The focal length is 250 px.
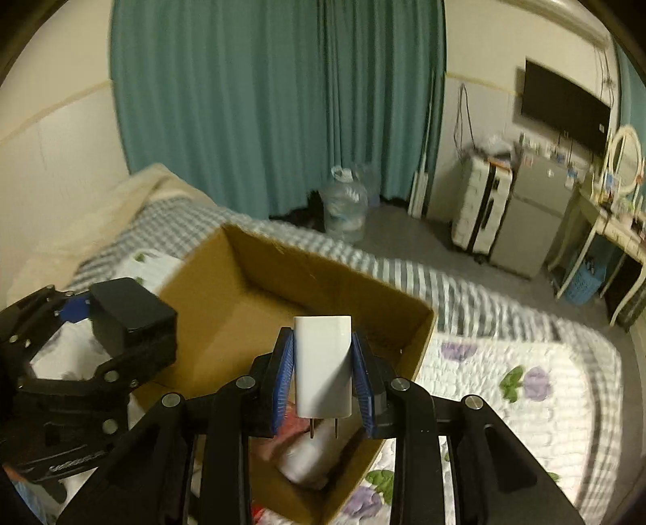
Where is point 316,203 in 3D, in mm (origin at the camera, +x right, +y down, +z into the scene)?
(-50, -521, 1892)

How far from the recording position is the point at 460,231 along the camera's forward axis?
1.366m

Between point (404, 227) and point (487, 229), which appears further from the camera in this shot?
point (404, 227)

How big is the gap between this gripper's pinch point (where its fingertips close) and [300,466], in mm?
134

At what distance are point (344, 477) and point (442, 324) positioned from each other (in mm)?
207

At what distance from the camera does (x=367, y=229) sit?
174.2 centimetres

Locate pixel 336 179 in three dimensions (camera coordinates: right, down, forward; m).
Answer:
(0.077, -0.528, 1.369)

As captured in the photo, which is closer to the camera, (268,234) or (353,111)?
(268,234)

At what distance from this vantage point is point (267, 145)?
4.470 ft

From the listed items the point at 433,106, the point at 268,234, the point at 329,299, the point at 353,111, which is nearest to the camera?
the point at 329,299

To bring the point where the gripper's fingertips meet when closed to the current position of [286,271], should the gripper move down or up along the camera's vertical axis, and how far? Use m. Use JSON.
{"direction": "up", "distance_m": 0.035}

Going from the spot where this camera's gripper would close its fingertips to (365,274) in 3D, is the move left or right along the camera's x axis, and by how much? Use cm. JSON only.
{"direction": "right", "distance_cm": 3.2}

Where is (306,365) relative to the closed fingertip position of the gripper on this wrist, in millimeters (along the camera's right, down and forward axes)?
(-8, 5, -25)

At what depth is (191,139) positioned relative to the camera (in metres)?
0.949

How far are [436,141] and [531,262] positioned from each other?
1.068m

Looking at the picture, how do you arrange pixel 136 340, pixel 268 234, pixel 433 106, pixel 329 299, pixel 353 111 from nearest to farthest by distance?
pixel 136 340 → pixel 329 299 → pixel 268 234 → pixel 433 106 → pixel 353 111

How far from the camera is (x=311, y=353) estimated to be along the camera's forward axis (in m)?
0.105

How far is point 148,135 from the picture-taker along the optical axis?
74.2 cm

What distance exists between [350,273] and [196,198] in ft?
2.222

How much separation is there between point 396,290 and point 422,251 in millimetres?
1487

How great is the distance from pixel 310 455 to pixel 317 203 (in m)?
1.847

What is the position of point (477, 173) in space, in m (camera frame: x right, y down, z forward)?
(0.850, -0.536, 1.097)

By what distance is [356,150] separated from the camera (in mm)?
1872

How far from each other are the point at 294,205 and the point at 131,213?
1.406 metres

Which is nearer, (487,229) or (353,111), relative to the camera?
(487,229)

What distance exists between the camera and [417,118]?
1492 millimetres

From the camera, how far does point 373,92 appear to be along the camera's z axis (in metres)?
1.506
